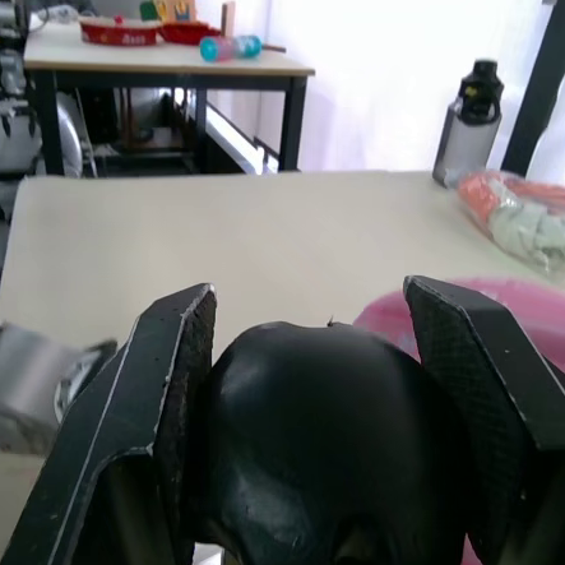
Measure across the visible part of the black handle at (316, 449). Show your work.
Real size ≈ 3.8 cm
Edge pixels: (191, 449), (468, 449)
Apparent size = 468 - 191 = 277 px
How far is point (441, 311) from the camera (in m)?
0.080
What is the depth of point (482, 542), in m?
0.065
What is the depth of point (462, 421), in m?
0.071
